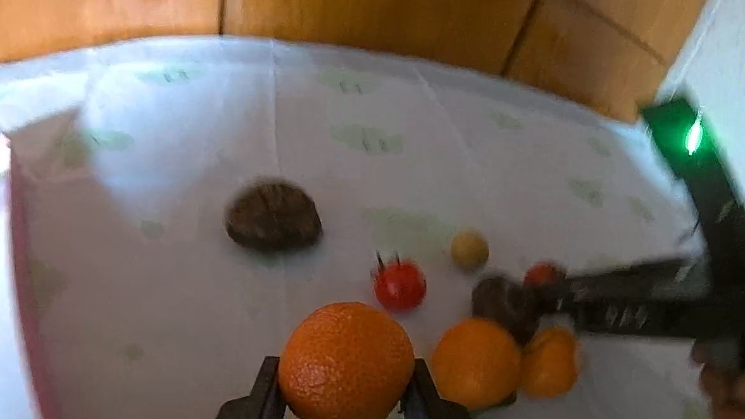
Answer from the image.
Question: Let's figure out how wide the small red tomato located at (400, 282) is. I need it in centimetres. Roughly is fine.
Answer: 3 centimetres

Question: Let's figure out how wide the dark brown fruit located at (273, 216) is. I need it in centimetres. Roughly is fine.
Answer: 5 centimetres

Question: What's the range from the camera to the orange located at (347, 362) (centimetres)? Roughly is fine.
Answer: 9 centimetres

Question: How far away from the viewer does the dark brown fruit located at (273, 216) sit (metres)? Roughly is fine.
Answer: 0.19 metres

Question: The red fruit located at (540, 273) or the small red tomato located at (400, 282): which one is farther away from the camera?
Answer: the red fruit

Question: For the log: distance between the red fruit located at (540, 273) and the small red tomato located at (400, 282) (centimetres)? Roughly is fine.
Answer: 10 centimetres

